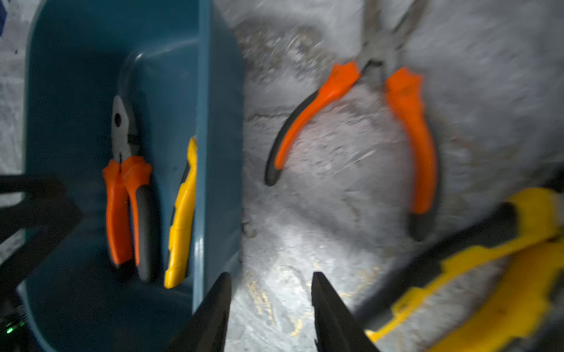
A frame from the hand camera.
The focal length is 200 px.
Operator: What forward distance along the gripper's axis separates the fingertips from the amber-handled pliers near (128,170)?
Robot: 3.9 in.
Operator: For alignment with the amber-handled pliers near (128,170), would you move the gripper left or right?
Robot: Left.
